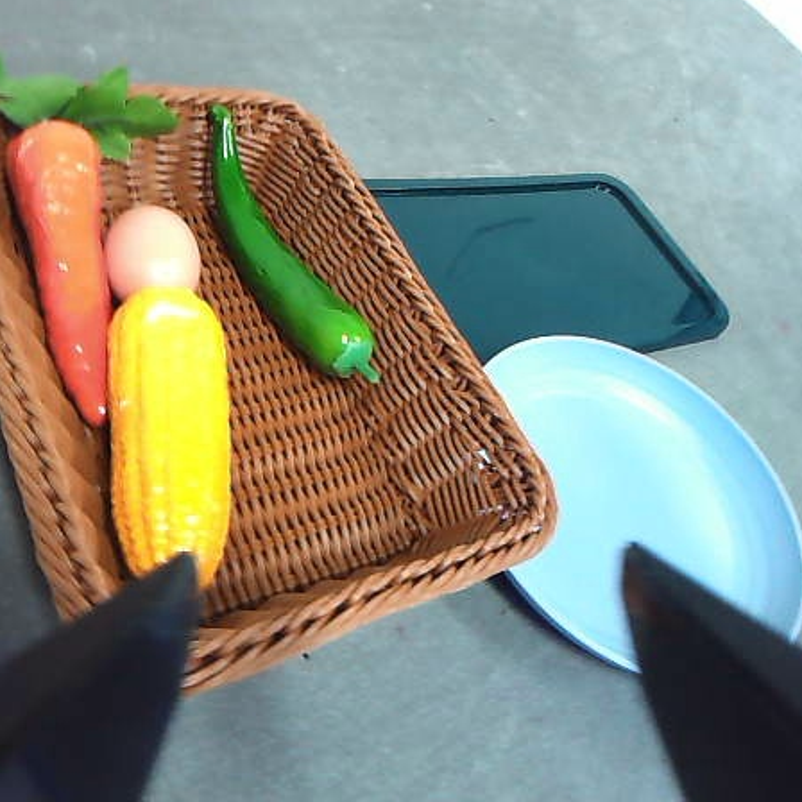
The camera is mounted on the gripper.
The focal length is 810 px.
The photo shows the basket at column 418, row 480, relative to the carrot, on the right.
direction to move the corn to reach the basket at column 418, row 480, left or right: right
the on-screen vertical direction for getting the corn to the carrot is up
